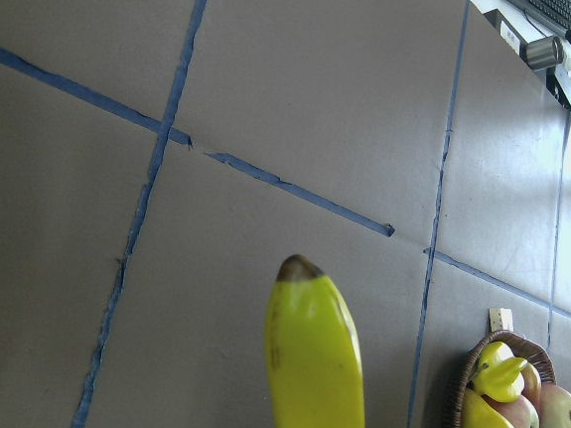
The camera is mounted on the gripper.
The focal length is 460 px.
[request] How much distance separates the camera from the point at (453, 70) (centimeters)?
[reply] 66.6 centimeters.
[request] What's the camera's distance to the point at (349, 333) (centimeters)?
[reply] Maybe 26.6 centimeters.
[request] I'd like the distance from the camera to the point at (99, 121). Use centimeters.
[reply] About 33.7 centimeters from the camera.
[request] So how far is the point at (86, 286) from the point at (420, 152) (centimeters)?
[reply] Estimated: 44.1 centimeters.
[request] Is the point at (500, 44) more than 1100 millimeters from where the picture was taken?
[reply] no
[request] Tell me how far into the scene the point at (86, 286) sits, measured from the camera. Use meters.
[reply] It's 0.327 meters away.
